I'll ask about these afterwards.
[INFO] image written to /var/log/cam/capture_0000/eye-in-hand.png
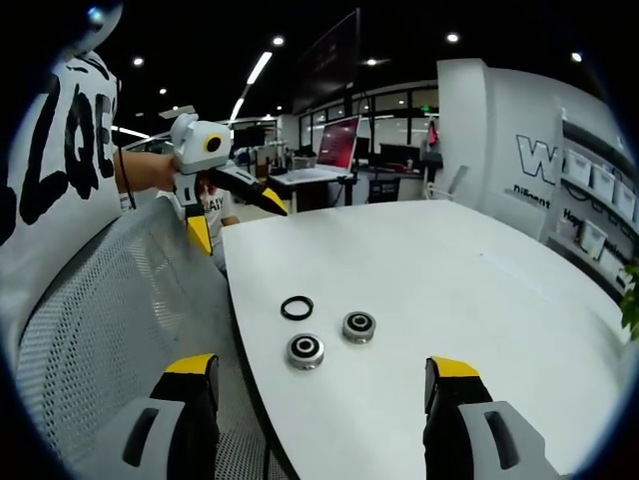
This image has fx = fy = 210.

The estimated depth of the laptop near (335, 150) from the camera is 2.6 feet.
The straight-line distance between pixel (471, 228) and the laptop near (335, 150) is 2.1 feet.
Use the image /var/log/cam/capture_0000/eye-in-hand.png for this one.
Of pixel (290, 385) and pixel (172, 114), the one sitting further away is pixel (172, 114).
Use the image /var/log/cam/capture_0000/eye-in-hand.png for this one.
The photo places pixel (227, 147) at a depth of 0.8 feet.
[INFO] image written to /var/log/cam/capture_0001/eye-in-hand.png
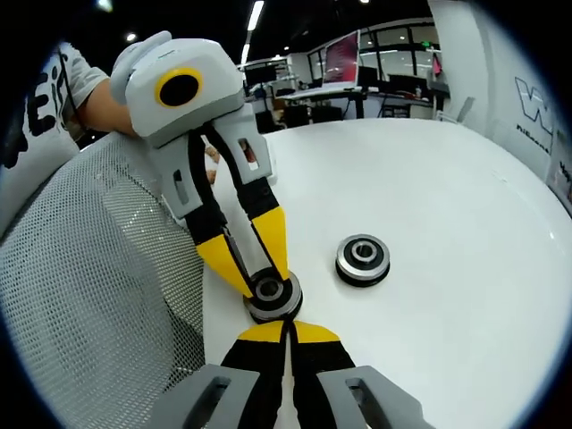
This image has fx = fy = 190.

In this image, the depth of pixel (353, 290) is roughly 0.4 feet.
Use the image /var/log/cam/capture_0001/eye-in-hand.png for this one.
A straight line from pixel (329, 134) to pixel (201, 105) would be 1.3 feet long.
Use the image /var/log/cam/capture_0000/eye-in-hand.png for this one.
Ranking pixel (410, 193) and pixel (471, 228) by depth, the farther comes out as pixel (410, 193).
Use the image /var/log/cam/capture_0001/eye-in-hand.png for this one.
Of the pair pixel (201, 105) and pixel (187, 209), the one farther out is pixel (187, 209).
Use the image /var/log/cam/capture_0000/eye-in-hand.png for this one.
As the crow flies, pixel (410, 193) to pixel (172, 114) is 14.7 feet.
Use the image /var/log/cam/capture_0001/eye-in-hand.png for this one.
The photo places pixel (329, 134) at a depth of 1.4 feet.
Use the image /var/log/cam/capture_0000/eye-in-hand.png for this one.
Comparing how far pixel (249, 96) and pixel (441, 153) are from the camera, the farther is pixel (249, 96).
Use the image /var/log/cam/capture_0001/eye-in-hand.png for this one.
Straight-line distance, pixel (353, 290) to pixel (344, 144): 1.1 feet.
